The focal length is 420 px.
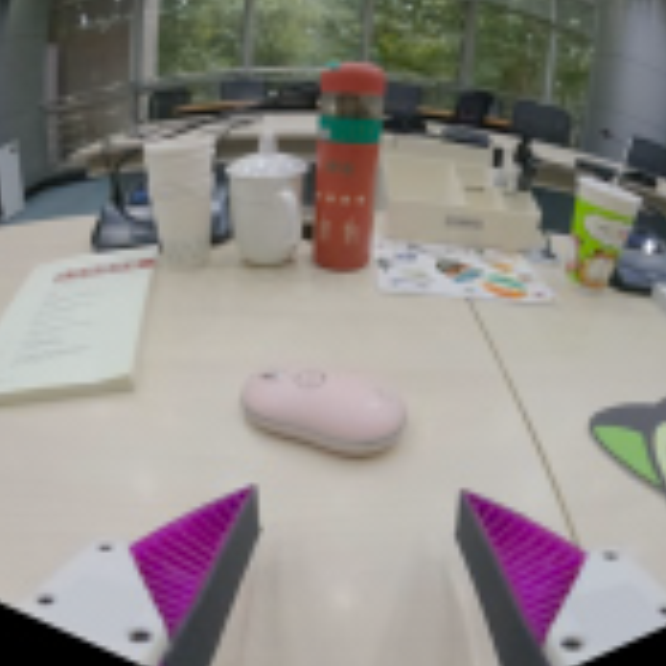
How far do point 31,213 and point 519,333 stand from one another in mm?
4342

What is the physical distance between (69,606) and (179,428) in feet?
0.64

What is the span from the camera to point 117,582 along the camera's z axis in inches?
3.18

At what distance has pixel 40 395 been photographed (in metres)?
0.26

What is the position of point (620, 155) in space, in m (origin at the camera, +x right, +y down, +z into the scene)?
(2.621, -1.668, 2.933)

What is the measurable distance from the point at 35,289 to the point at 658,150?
3.91 m

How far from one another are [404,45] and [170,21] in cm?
289.4

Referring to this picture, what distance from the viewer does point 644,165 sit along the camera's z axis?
8.417 feet

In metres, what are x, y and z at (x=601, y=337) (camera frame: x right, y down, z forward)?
(0.276, 0.004, 0.370)

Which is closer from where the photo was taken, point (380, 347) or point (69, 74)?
point (380, 347)

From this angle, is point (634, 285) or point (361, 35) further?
point (361, 35)

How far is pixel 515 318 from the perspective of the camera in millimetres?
390

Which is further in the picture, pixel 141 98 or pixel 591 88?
pixel 141 98

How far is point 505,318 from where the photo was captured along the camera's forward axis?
0.39 meters

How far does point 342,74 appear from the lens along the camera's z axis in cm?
34.3

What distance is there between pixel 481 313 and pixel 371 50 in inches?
199.51

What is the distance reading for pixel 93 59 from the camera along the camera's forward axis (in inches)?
141.75

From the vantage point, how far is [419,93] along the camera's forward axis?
7.173 feet

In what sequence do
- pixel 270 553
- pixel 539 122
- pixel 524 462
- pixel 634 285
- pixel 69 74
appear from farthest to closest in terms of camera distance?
pixel 69 74, pixel 539 122, pixel 634 285, pixel 524 462, pixel 270 553

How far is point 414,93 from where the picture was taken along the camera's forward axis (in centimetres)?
221.1

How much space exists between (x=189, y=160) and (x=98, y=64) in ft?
17.35

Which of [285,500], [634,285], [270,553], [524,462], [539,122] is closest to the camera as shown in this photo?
[270,553]

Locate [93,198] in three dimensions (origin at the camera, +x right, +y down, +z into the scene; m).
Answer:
(-2.263, -1.253, 3.315)
